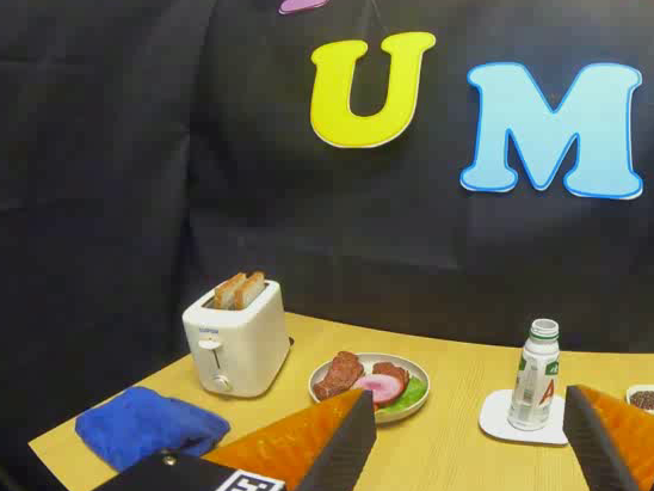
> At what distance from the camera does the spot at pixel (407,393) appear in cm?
Close to 56.8 centimetres.
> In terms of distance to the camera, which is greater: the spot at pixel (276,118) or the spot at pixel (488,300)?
The farther one is the spot at pixel (276,118).
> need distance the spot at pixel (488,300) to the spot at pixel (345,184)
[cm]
Looks like 40.9 centimetres.
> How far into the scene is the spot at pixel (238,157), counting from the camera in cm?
99.4 centimetres from the camera.
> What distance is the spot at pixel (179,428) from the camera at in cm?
Maybe 44.1 centimetres.
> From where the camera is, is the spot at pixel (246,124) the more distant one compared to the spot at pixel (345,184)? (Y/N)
Y.
